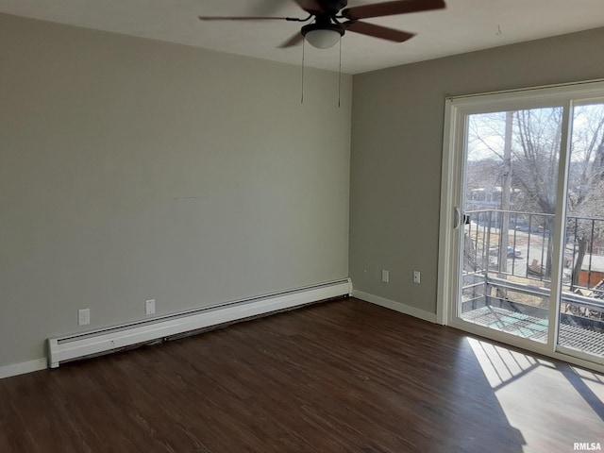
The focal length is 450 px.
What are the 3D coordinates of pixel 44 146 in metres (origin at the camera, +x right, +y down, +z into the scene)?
(-1.80, -0.56, 3.15)

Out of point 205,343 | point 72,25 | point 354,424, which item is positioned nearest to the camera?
point 354,424

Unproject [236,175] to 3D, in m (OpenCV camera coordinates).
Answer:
(-0.60, -0.47, 4.14)

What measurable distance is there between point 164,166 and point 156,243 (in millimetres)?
644

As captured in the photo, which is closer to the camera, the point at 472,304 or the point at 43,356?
the point at 43,356

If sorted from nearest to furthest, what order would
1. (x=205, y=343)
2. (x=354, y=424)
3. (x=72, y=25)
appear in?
(x=354, y=424) → (x=72, y=25) → (x=205, y=343)

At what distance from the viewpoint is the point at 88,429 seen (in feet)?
8.30

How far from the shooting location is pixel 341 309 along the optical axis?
15.5 feet

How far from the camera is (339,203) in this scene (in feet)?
16.4

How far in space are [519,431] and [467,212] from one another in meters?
2.02

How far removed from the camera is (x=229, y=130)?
405cm

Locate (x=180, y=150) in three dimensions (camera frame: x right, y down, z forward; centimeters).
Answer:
(-102, -64, 378)

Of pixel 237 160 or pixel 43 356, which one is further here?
pixel 237 160

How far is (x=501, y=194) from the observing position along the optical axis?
3801 mm

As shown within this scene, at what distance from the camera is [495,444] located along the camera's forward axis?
2398 mm

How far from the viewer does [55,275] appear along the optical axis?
10.7 ft

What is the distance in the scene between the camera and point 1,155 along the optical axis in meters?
3.00

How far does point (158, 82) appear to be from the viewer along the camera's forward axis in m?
3.60

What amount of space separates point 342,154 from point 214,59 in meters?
1.73

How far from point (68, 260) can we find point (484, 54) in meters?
3.68

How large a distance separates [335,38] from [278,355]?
2362 millimetres

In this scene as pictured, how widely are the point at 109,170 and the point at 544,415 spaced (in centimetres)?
339

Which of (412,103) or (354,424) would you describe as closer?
(354,424)
